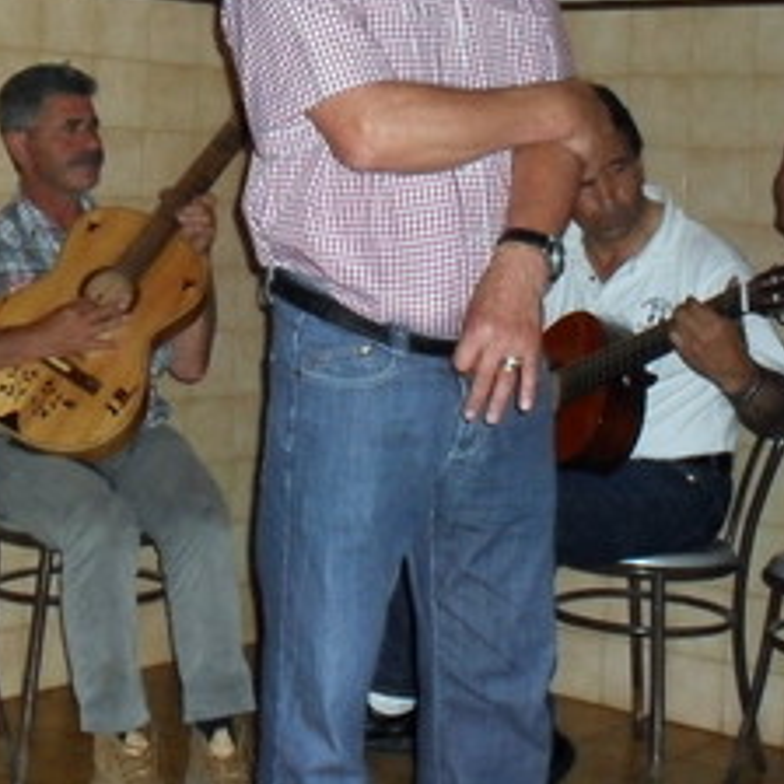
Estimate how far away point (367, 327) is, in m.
2.145
